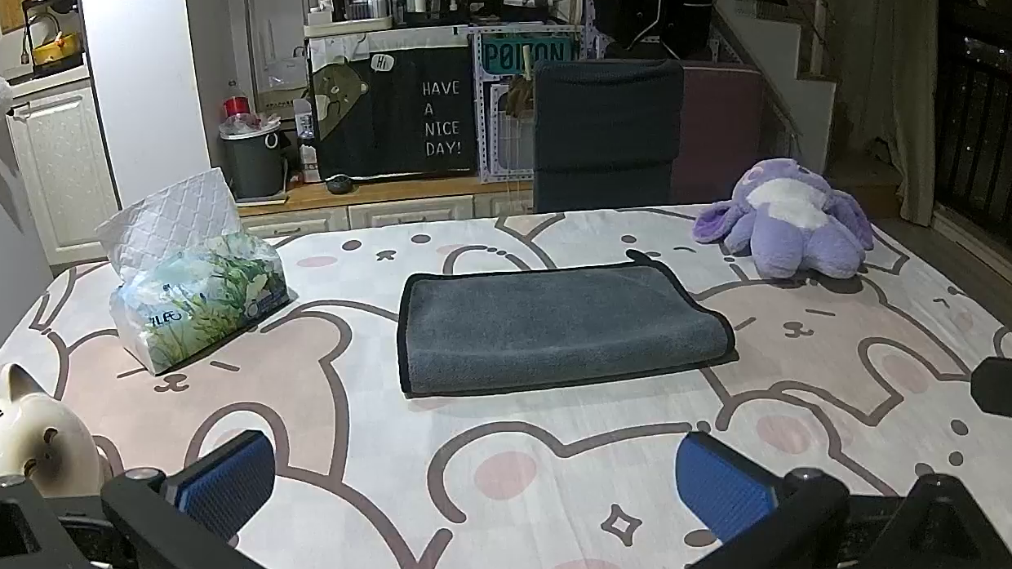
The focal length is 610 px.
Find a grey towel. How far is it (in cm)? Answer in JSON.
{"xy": [474, 334], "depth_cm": 55.6}
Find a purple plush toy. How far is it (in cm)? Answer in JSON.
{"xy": [783, 212], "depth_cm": 65.6}
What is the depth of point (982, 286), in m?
1.966
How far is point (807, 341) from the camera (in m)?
0.542
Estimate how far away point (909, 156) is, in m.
2.467
